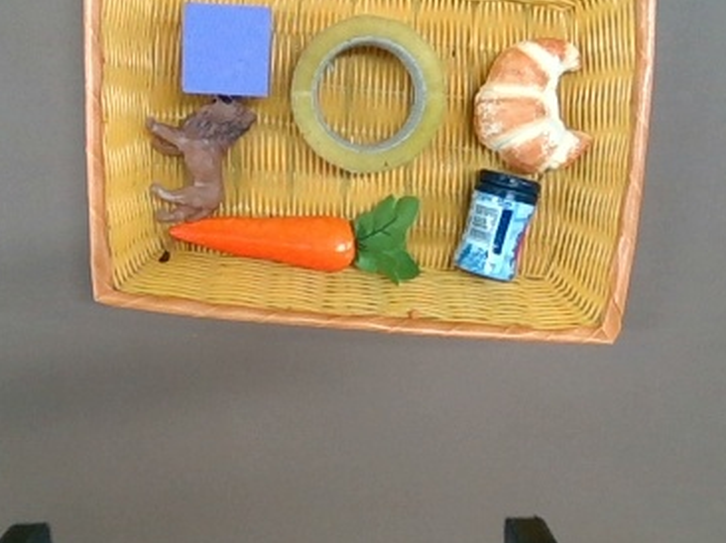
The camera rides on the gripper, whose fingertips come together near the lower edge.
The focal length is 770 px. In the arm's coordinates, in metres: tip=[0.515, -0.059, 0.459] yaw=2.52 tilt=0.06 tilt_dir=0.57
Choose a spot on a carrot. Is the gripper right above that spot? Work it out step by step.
Carrot: pixel (324, 244)
Spot straight below the gripper: (323, 236)
Error right in the image ≈ 0.000 m
Error up in the image ≈ -0.006 m
Image right, in the arm's axes = (cos(yaw), sin(yaw)) = (cos(2.52), sin(2.52)) = (-0.813, 0.582)
Image up, in the arm's axes = (-sin(yaw), cos(yaw)) = (-0.582, -0.813)
Move = error right * image right + error up * image up = 0.000 * (-0.813, 0.582) + (-0.006) * (-0.582, -0.813) = (0.003, 0.005) m
Target = tip + move = (0.515, -0.059) + (0.003, 0.005) = (0.518, -0.054) m
Length of the move = sqrt(0.003^2 + 0.005^2) = 0.006 m
Lined up (within 0.02 m)? 0.006 < 0.02, so yes
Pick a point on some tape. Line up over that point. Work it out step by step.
Tape: pixel (391, 36)
Spot straight below the gripper: (323, 236)
Error right in the image ≈ 0.051 m
Error up in the image ≈ 0.146 m
Image right, in the arm's axes = (cos(yaw), sin(yaw)) = (cos(2.52), sin(2.52)) = (-0.813, 0.582)
Image up, in the arm's axes = (-sin(yaw), cos(yaw)) = (-0.582, -0.813)
Move = error right * image right + error up * image up = 0.051 * (-0.813, 0.582) + 0.146 * (-0.582, -0.813) = (-0.126, -0.089) m
Target = tip + move = (0.515, -0.059) + (-0.126, -0.089) = (0.389, -0.148) m
Length of the move = sqrt((-0.126)^2 + (-0.089)^2) = 0.154 m
Lined up before moving (within 0.02 m)? 0.154 >= 0.02, so no
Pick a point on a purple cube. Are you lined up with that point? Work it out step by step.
Purple cube: pixel (223, 36)
Spot straight below the gripper: (323, 236)
Error right in the image ≈ -0.066 m
Error up in the image ≈ 0.145 m
Image right, in the arm's axes = (cos(yaw), sin(yaw)) = (cos(2.52), sin(2.52)) = (-0.813, 0.582)
Image up, in the arm's axes = (-sin(yaw), cos(yaw)) = (-0.582, -0.813)
Move = error right * image right + error up * image up = -0.066 * (-0.813, 0.582) + 0.145 * (-0.582, -0.813) = (-0.031, -0.156) m
Target = tip + move = (0.515, -0.059) + (-0.031, -0.156) = (0.484, -0.215) m
Length of the move = sqrt((-0.031)^2 + (-0.156)^2) = 0.159 m
Lined up (within 0.02 m)? 0.159 >= 0.02, so no
